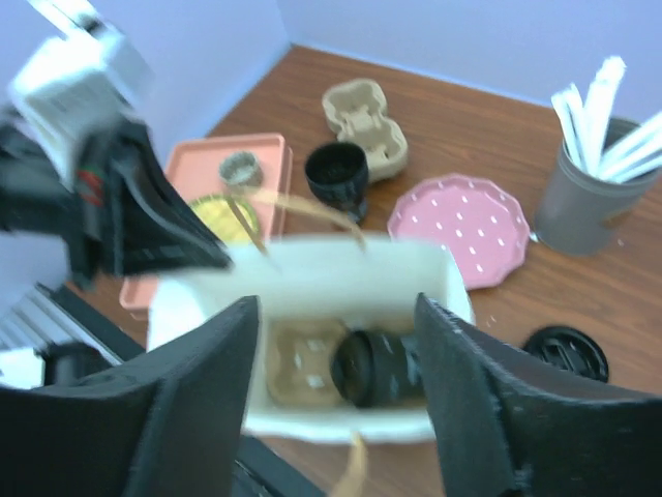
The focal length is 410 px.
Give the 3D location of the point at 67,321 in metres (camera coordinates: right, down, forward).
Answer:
(-0.445, 0.109, 0.660)

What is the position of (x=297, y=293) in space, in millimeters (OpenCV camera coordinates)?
(-37, 34, 362)

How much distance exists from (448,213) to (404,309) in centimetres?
28.7

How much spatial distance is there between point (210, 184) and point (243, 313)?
658mm

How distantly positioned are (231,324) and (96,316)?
660 millimetres

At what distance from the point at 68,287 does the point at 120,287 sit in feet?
0.349

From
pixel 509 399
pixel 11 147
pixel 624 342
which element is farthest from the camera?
pixel 624 342

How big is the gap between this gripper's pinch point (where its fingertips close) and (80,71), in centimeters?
14.7

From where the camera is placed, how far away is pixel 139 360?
3.47 inches

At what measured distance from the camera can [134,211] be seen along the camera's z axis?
255 millimetres

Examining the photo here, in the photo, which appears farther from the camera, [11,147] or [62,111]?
[11,147]

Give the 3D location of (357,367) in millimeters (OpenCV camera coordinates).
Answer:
(18, 112, 408)

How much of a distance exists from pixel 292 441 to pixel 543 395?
1.655 ft

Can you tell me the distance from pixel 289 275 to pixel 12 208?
0.187 m

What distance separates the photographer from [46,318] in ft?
2.196

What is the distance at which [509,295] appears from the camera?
1.809 feet

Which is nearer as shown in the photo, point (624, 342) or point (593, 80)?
point (624, 342)

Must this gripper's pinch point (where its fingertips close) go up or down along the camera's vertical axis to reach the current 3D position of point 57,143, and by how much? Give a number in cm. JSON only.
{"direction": "up", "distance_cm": 7.2}

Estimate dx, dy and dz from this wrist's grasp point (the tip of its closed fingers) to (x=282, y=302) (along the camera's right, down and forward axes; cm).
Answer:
(-5.1, 2.6, 22.7)

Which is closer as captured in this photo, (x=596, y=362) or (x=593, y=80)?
(x=596, y=362)

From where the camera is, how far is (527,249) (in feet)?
1.905

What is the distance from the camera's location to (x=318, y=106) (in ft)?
2.671

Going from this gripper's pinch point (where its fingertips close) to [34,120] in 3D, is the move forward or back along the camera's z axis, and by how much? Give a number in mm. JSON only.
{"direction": "forward", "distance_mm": 33}

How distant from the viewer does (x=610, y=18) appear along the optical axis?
1.828ft

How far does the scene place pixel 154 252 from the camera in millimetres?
284

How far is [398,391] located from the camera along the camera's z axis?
1.296 ft

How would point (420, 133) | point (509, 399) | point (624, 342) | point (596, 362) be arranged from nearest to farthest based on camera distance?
point (509, 399) → point (596, 362) → point (624, 342) → point (420, 133)
